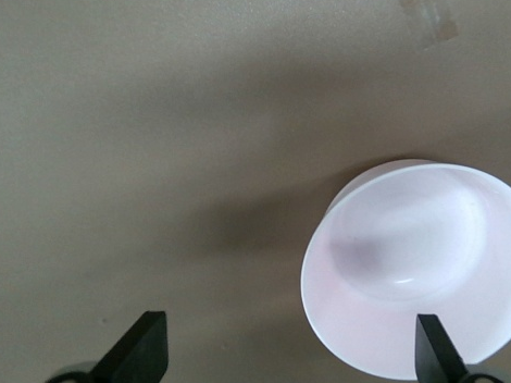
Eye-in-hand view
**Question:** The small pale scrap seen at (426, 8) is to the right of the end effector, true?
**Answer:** yes

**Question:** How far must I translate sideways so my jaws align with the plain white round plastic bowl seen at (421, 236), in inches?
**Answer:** 2.8 in to the right.

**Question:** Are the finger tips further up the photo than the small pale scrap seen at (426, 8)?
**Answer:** No.

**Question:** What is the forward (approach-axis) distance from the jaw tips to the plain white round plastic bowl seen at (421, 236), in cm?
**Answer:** 8.6 cm.

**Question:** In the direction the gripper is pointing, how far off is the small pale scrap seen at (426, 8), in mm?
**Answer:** That'd be 62 mm.

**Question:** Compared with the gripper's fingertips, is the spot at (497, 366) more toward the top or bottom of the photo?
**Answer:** The spot at (497, 366) is nearer the bottom of the photo than the gripper's fingertips.

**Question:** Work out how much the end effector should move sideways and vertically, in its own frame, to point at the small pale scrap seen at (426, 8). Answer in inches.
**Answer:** Go 2.5 in to the right and 5.3 in up.

